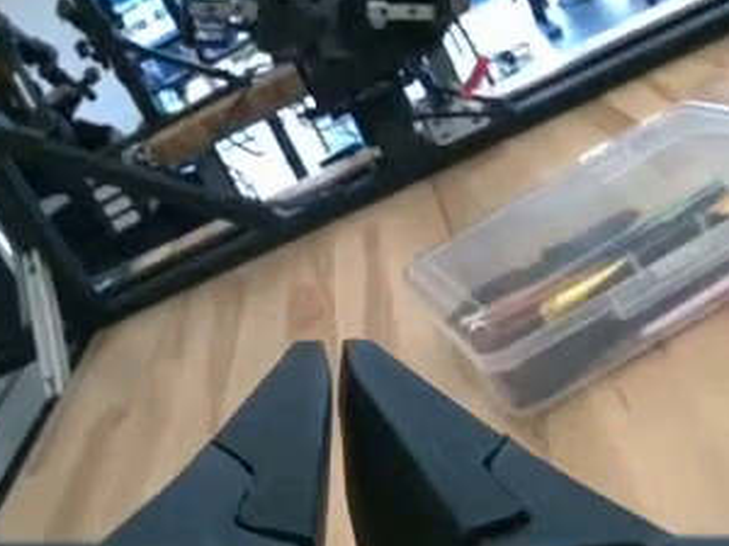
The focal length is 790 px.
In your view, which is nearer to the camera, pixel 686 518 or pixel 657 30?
pixel 686 518

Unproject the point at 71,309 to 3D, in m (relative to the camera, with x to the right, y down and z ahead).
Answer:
(-0.306, 0.038, 0.799)

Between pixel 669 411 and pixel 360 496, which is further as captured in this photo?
pixel 669 411

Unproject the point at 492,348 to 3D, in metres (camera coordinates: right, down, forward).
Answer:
(0.066, 0.040, 0.432)

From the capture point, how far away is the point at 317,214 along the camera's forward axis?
76.7 cm

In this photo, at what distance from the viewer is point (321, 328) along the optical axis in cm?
57.0

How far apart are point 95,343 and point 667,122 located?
551 mm

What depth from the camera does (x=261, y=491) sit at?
0.214 feet

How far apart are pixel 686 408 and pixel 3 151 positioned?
0.635 meters

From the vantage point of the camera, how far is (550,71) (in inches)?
31.52

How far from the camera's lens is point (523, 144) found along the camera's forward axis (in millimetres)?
714

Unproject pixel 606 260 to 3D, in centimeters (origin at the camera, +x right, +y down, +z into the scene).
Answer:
(13.2, -0.7, 45.7)

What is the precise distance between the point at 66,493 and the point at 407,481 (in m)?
0.515

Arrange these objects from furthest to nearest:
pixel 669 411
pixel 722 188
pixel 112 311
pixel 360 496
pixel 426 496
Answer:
pixel 112 311, pixel 722 188, pixel 669 411, pixel 360 496, pixel 426 496

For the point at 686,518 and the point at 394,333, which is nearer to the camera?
the point at 686,518

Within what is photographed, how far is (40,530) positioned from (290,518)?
51.0 centimetres

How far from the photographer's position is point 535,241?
0.517m

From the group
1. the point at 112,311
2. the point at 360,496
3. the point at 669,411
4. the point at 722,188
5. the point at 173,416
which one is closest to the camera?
the point at 360,496

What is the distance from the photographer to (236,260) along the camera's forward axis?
785 mm

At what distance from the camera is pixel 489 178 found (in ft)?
2.243

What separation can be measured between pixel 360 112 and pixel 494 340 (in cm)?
35.3

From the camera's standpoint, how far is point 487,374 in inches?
16.01

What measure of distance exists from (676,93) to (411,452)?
0.648 metres
